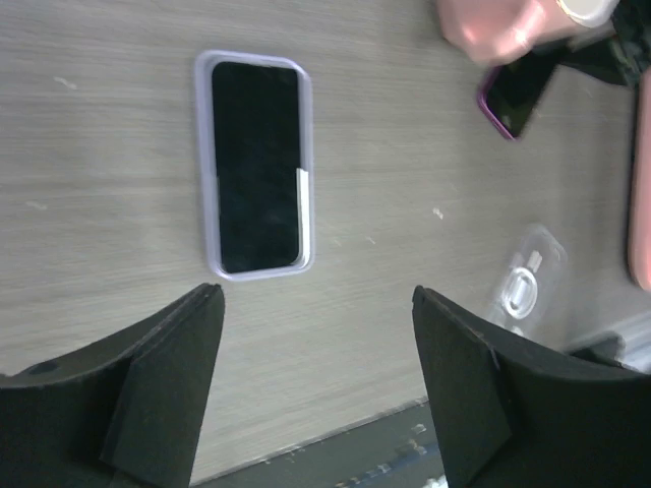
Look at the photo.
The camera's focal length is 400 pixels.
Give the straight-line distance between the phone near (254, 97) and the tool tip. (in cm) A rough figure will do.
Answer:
18 cm
